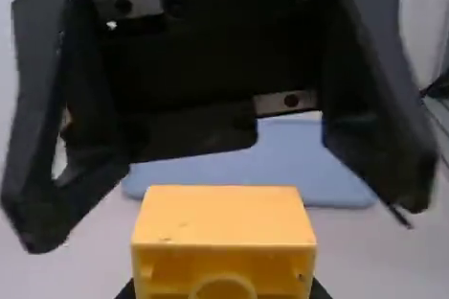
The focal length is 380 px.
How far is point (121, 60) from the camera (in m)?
0.130
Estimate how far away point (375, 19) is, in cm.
8.6
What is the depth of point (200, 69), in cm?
13.3
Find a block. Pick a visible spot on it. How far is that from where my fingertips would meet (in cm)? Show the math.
Where the fingertips would meet: pixel (221, 286), depth ~ 9.5 cm
Block: pixel (223, 255), depth ~ 6.4 cm
Forward = object depth - fingertip depth = 6.4 - 9.5 = -3.1 cm
Right of the fingertips ~ 0.0 cm
Down from the fingertips ~ -1.7 cm
Distance = sqrt(forward**2 + right**2 + down**2) = sqrt((-3.1)**2 + 0.0**2 + (-1.7)**2) = 3.5 cm
